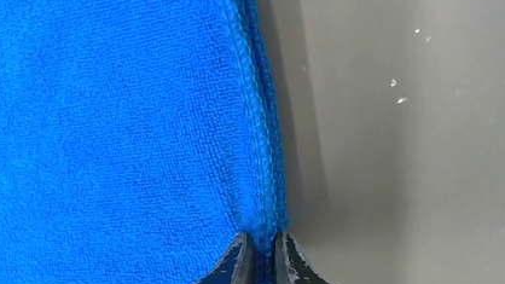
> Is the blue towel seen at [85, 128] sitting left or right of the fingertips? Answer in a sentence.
With respect to the fingers, the blue towel seen at [85, 128] is located on the left.
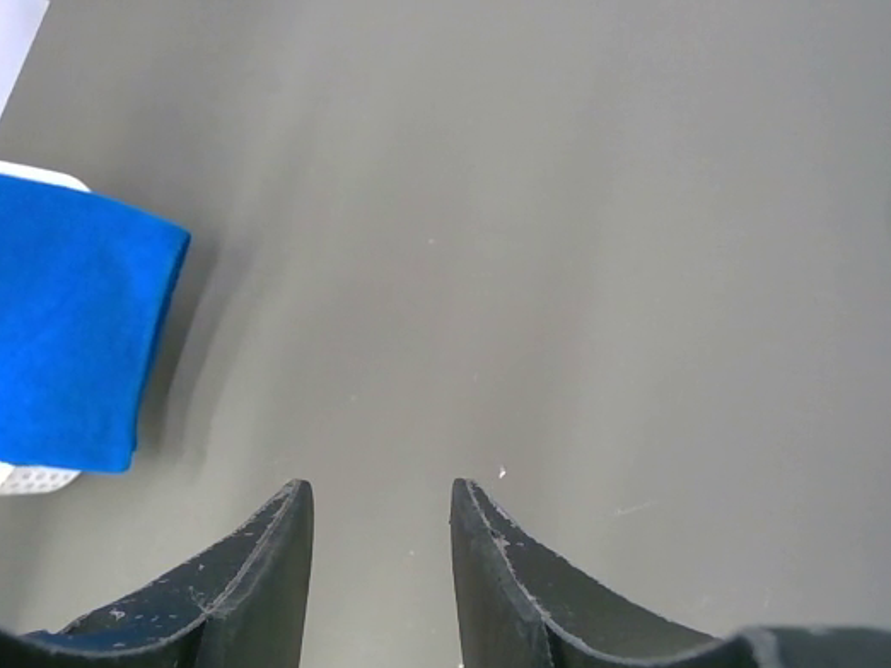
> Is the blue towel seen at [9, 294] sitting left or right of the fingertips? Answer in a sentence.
With respect to the fingers, the blue towel seen at [9, 294] is located on the left.
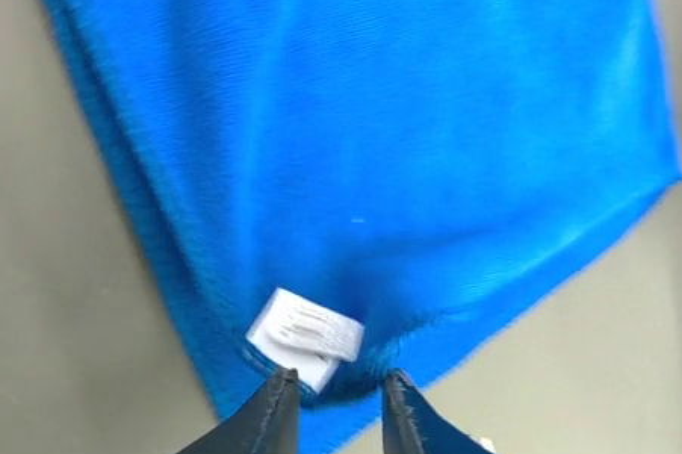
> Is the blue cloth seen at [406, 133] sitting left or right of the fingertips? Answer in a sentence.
With respect to the fingers, the blue cloth seen at [406, 133] is located on the right.
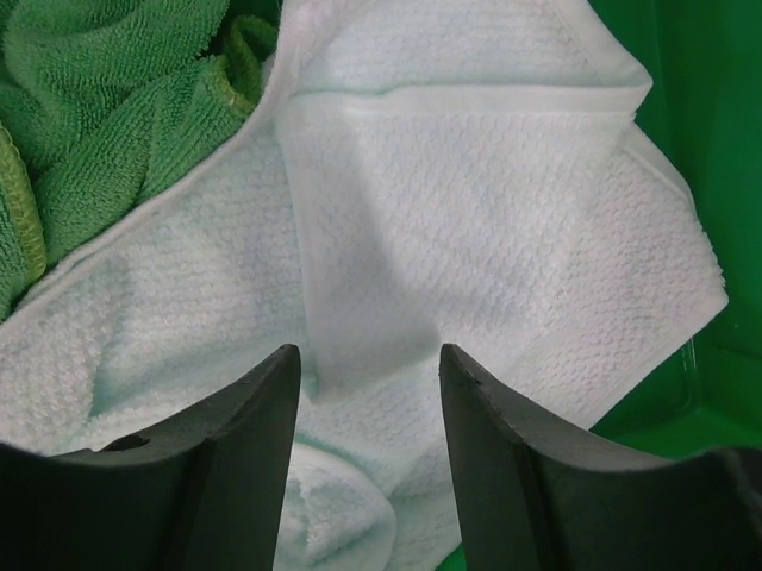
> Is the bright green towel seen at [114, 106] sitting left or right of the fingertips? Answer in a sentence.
With respect to the fingers, the bright green towel seen at [114, 106] is located on the left.
